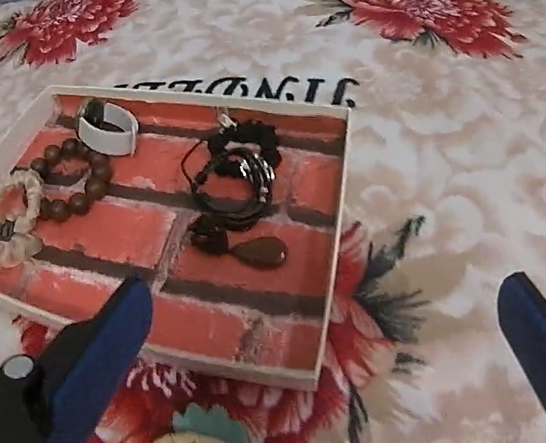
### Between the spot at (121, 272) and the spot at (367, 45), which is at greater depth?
the spot at (367, 45)

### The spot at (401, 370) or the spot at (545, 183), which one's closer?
the spot at (401, 370)

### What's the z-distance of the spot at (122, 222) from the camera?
around 343 mm

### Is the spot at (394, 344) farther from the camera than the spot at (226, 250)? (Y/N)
N

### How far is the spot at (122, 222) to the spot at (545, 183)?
around 364 mm

